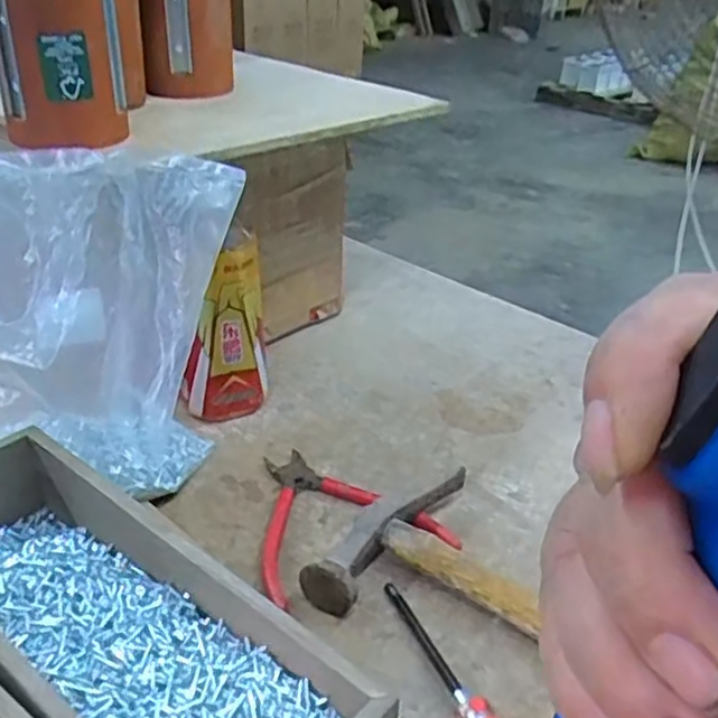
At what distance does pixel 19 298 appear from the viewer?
0.453 metres

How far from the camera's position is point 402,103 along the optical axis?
28.90 inches

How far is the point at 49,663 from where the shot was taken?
365 mm

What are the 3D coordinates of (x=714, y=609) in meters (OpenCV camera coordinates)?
(0.054, 0.038, 0.119)

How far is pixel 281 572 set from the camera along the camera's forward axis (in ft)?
1.545

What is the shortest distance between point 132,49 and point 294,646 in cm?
46.3

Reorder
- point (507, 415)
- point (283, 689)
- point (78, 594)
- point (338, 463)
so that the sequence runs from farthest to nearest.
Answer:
point (507, 415) > point (338, 463) > point (78, 594) > point (283, 689)

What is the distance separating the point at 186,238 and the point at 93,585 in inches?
8.38

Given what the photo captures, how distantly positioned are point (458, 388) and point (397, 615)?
10.18 inches

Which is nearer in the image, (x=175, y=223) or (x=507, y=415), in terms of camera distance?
(x=175, y=223)

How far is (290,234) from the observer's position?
66.9cm

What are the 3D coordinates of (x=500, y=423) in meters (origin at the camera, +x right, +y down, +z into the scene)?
(0.111, 0.051, 0.612)

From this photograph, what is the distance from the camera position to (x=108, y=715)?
0.343 metres

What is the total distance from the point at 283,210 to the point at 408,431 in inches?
8.33

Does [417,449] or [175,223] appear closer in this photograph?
[175,223]

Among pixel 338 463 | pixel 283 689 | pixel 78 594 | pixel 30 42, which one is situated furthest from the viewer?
pixel 338 463

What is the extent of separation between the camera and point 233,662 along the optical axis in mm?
360

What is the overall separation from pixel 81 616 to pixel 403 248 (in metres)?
2.215

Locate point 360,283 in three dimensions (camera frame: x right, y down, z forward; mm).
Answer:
(1, -78, 812)

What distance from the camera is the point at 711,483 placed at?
11.7 centimetres

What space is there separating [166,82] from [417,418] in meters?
0.342

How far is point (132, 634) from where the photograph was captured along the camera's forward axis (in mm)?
382
